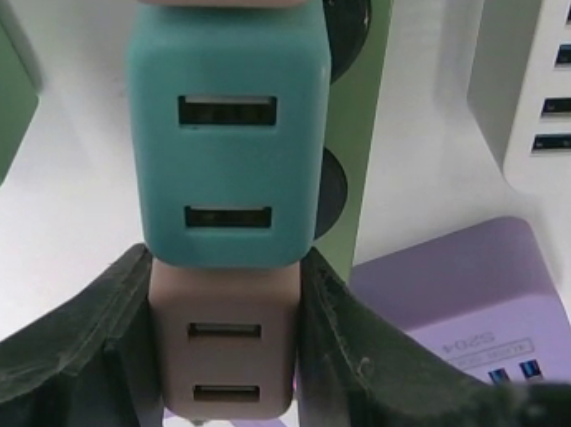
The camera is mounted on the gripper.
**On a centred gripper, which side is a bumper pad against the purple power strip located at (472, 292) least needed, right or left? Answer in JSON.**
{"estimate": "left"}

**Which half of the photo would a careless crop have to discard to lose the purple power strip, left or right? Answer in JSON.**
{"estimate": "right"}

